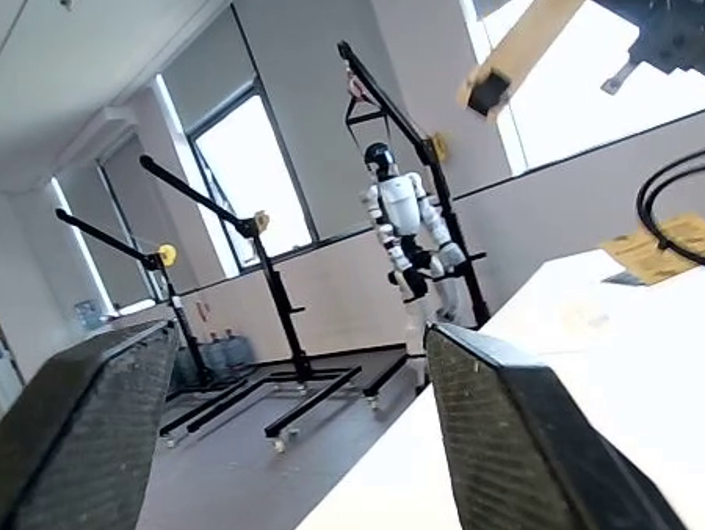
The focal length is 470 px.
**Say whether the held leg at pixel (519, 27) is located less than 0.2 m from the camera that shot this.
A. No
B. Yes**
A

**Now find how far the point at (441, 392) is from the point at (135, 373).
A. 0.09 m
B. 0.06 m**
B

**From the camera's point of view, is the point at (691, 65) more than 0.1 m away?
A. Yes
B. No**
A

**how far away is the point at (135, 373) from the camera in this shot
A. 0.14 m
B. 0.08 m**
B

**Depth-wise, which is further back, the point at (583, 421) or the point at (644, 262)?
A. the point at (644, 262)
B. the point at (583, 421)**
A

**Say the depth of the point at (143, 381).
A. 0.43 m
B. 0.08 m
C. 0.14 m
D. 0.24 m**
B

